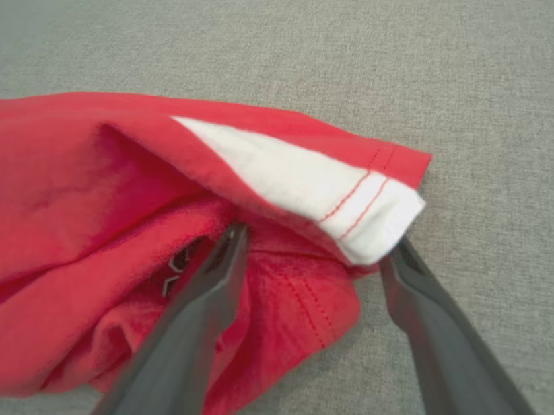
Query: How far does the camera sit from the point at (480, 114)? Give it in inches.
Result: The depth is 6.3in.
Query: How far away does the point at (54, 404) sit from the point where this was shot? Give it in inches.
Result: It's roughly 5.7in from the lens.
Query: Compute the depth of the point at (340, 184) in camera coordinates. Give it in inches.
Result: Roughly 3.1in.
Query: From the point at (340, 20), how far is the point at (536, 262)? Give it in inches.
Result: Best guess: 7.5in.
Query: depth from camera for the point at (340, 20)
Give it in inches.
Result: Roughly 8.8in from the viewpoint.
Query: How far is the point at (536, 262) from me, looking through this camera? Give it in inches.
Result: 4.8in.
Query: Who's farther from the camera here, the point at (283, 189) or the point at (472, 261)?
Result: The point at (472, 261) is further away.
